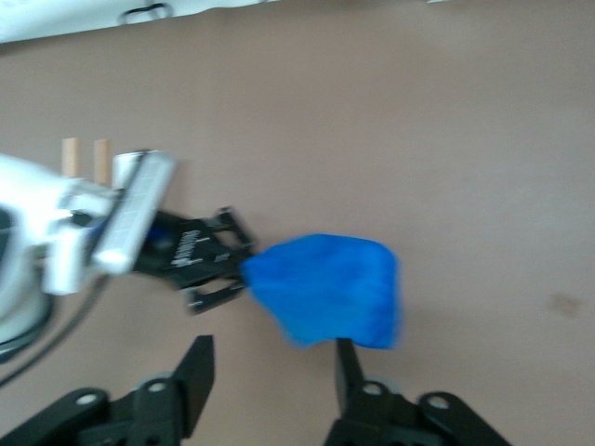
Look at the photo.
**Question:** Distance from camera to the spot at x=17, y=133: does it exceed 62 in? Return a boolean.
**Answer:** False

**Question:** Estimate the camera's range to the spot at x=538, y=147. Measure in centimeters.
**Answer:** Approximately 47 cm

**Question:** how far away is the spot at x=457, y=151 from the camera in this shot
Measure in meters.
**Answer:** Approximately 0.51 m

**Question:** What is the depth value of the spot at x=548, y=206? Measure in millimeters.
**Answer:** Approximately 465 mm

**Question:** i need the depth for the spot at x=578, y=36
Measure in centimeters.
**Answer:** Approximately 47 cm

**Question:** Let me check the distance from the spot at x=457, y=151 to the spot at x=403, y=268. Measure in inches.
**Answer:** Approximately 7 in

